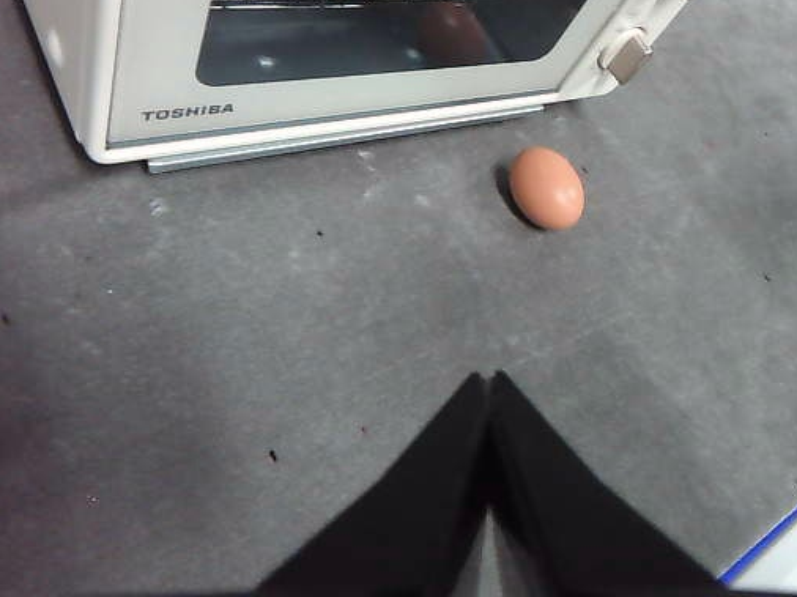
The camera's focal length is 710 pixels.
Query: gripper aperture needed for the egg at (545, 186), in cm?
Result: 5.7 cm
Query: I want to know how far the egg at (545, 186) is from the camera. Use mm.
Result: 450 mm
